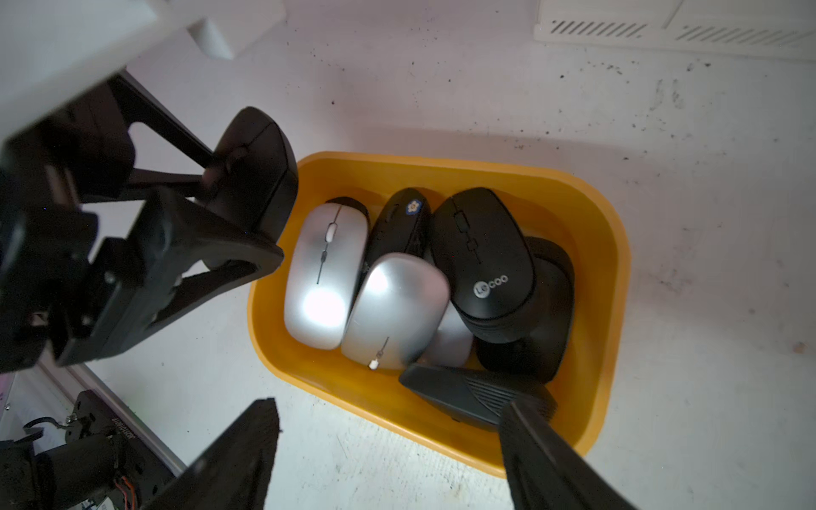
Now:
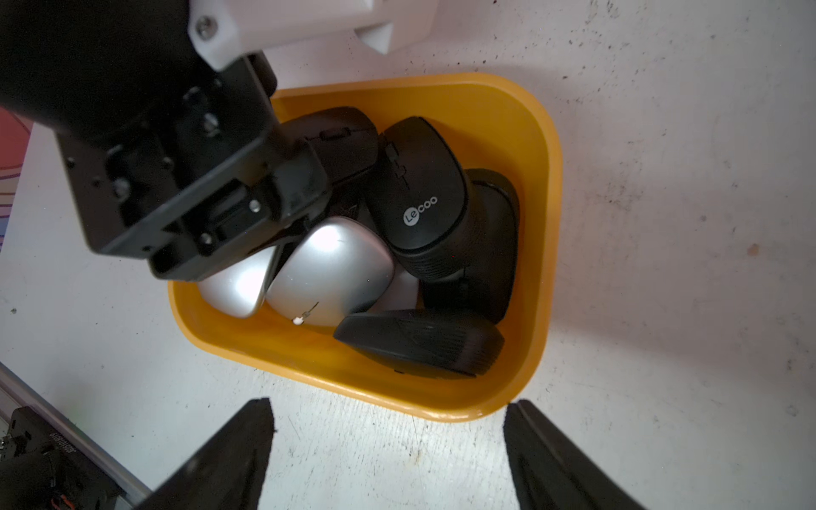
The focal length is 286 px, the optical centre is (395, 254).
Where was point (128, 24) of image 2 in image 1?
moved
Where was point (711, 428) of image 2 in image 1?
[744, 507]
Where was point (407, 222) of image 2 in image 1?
[477, 294]
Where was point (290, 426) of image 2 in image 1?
[338, 444]
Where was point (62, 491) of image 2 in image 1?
[123, 472]
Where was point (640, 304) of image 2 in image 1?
[683, 382]
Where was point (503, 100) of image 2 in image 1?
[576, 195]
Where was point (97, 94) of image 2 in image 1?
moved
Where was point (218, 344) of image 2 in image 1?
[291, 373]
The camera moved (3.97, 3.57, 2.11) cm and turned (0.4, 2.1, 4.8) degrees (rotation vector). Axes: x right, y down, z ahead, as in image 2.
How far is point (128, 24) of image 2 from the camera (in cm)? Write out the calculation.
In image 1: it moved, so can't triangulate
Depth ≈ 7.6 cm
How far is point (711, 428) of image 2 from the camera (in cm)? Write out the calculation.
In image 1: (744, 507)
Lens distortion: small, but non-square pixels can throw off triangulation
Depth ≈ 15.7 cm
